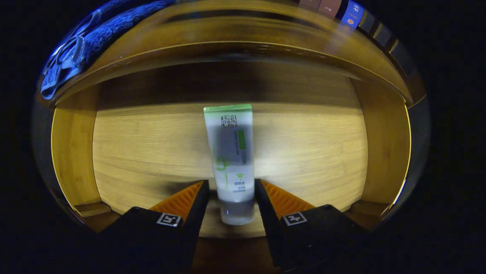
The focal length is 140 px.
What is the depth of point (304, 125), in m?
0.16
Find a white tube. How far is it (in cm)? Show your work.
Position in the image: (231, 156)
Edges: (212, 166), (253, 164)
Size in the image = sqrt((253 - 212)^2 + (166 - 164)^2) = 41 px
Actual size ≈ 3.8 cm
Depth = focal length * actual size / size in the image = 140 * 3.8 / 41 = 13.0 cm
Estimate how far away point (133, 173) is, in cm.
14.1
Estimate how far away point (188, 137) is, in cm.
15.1
